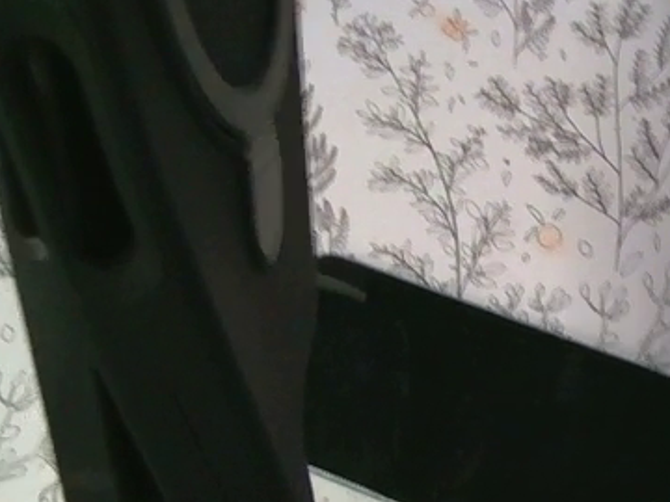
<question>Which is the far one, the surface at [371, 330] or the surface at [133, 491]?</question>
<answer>The surface at [371, 330].</answer>
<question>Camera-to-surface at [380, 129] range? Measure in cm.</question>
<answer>30.9 cm.</answer>
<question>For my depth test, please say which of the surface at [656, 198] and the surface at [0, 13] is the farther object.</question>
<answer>The surface at [656, 198].</answer>
